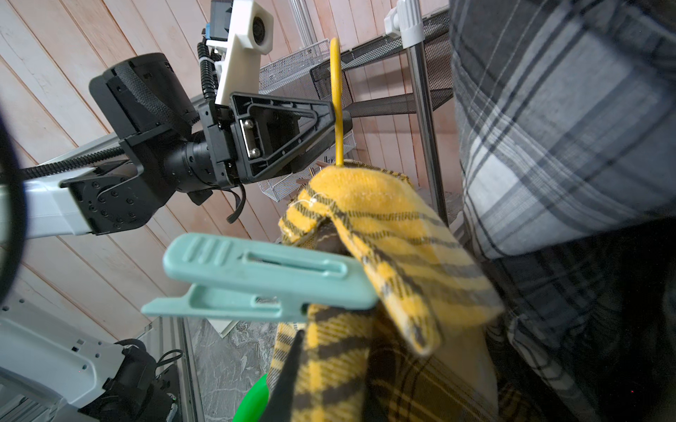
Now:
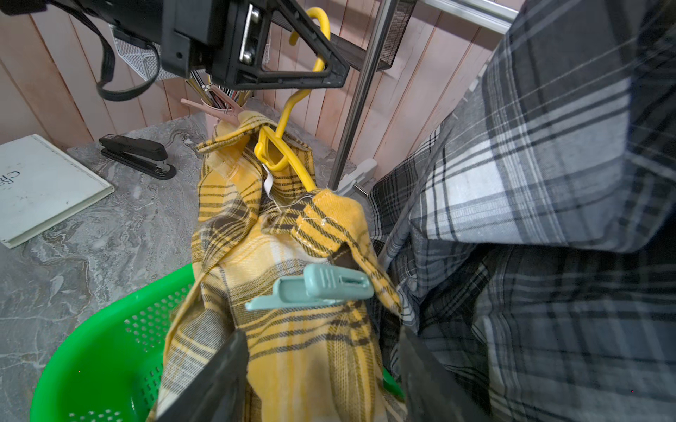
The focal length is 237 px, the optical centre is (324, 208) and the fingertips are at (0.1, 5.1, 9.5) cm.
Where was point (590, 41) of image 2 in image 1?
[497, 9]
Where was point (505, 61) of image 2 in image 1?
[457, 62]
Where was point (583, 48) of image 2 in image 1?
[496, 16]
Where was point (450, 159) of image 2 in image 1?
[466, 169]
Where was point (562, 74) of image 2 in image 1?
[494, 46]
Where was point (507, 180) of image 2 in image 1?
[515, 167]
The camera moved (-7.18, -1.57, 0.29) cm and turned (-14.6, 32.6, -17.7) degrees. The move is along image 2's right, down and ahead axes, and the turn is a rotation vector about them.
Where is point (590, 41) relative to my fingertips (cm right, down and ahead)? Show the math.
In image 1: (497, 9)
Lens distortion: small
With the camera's turn undone = (497, 9) rotated by (14.6, -32.6, 17.7) degrees = (409, 6)
Disparity in x = 409 − 590 = -181 px
Pixels from centre = 409 − 324 = 85 px
Depth = (focal length × move right − pixels from centre × move ahead) / disparity = (237 × (-7.18) − 85 × 0.29) / (-181) = (-1701.66 − 24.65) / (-181) = -1726.31 / (-181) = 9.5 cm
Right of the camera ≈ 10.7 cm
Down from the camera ≈ -6.3 cm
From the fingertips = (right, down, depth) − fingertips = (10.7, -6.3, 9.5) − (0.1, 5.1, 9.5) = (10.6, -11.4, 0.0) cm
Between the fingers? no
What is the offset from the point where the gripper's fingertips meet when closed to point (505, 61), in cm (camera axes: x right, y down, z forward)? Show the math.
In image 1: (457, 62)
Lens distortion: small
With the camera's turn undone = (457, 62) rotated by (14.6, -32.6, 17.7) degrees = (365, 33)
Disparity in x = 365 − 505 = -140 px
Pixels from centre = 365 − 324 = 41 px
Depth = (focal length × move right − pixels from centre × move ahead) / disparity = (237 × (-7.18) − 41 × 0.29) / (-140) = (-1701.66 − 11.89) / (-140) = -1713.55 / (-140) = 12.2 cm
Right of the camera ≈ 9.4 cm
Down from the camera ≈ -7.1 cm
From the fingertips = (right, down, depth) − fingertips = (9.4, -7.1, 12.2) − (0.1, 5.1, 9.5) = (9.3, -12.2, 2.7) cm
Between the fingers? no
